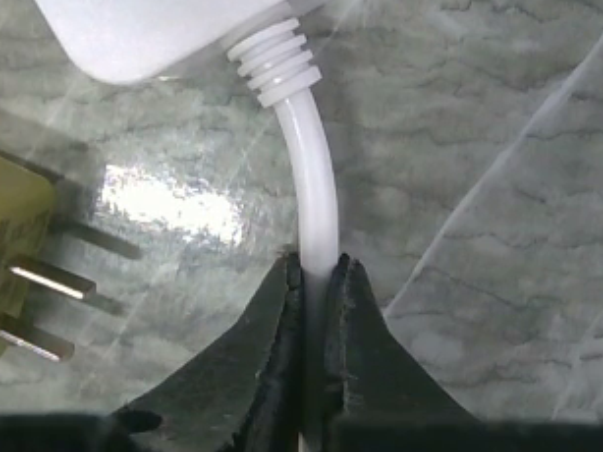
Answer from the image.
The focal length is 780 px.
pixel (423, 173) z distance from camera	14.5 centimeters
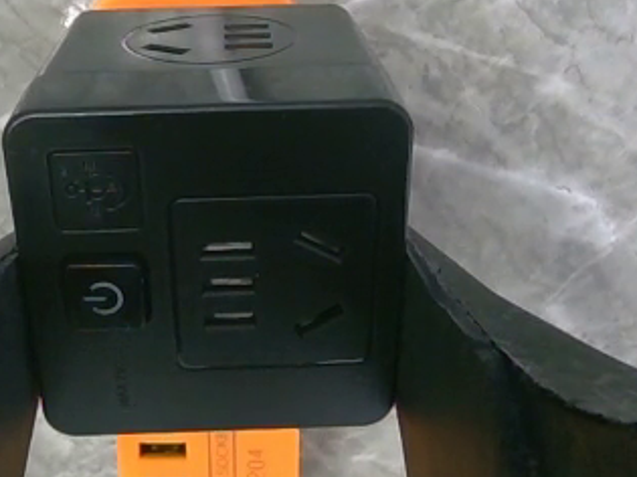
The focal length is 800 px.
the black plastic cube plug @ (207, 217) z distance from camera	11.8 centimeters
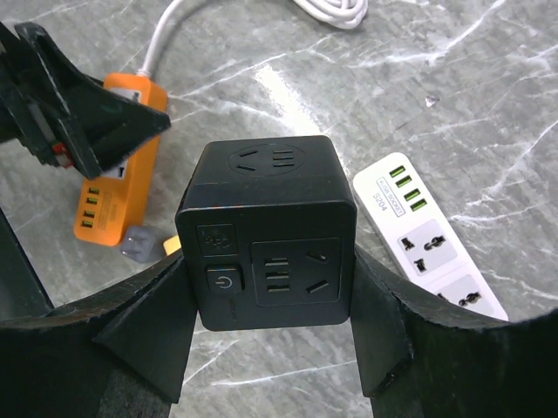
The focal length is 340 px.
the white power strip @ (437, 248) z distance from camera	26.6 centimeters
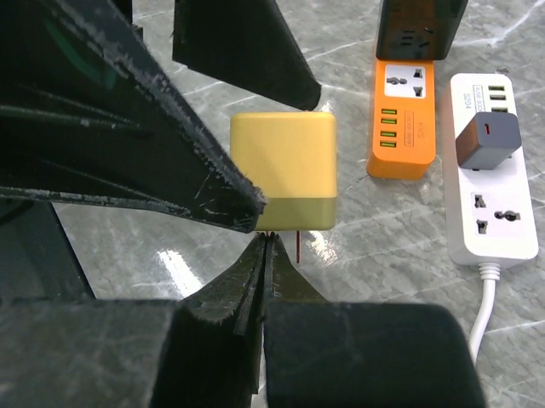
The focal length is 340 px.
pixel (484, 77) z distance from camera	28.0 centimeters
